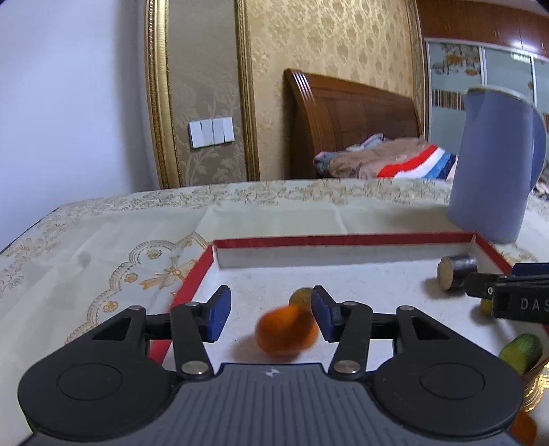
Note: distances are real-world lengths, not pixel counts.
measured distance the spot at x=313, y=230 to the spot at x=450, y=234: 18.1 cm.
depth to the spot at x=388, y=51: 168.4 cm.
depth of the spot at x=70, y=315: 19.8 cm.
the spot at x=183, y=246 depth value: 32.2 cm.
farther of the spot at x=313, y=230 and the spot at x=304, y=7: The spot at x=304, y=7.
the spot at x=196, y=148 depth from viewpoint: 83.1 cm.
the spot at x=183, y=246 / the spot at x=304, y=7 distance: 138.0 cm.
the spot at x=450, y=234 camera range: 25.3 cm.
